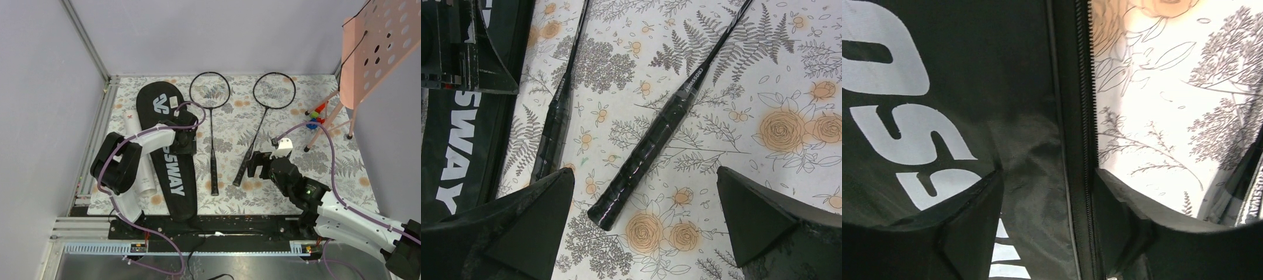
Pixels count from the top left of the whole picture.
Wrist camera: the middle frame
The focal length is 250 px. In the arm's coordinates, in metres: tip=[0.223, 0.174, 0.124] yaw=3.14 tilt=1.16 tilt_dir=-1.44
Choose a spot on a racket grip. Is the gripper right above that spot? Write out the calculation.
Racket grip: at (641, 157)
Spot straight below the gripper: (680, 189)
Offset right in the image ≈ -0.033 m
Offset up in the image ≈ 0.031 m
Image right, in the arm's axes = (cos(yaw), sin(yaw)) = (cos(3.14), sin(3.14)) = (-1.000, 0.002)
Image up, in the arm's axes = (-sin(yaw), cos(yaw)) = (-0.002, -1.000)
Move = offset right × image right + offset up × image up = -0.033 × (-1.000, 0.002) + 0.031 × (-0.002, -1.000) = (0.033, -0.031) m
New position = tip + move = (0.223, 0.174) + (0.033, -0.031) = (0.256, 0.143) m
Distance to move = √(0.033² + (-0.031)²) = 0.045 m
Lined up (within 0.02 m)? 0.045 ≥ 0.02, so no
